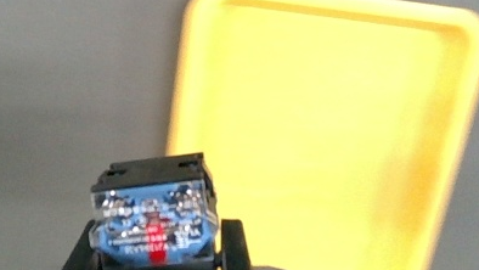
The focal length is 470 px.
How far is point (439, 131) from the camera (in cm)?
43.6
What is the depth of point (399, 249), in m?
0.475
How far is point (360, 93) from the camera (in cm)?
43.9
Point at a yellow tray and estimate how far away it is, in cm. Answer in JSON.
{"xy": [326, 103], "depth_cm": 43.9}
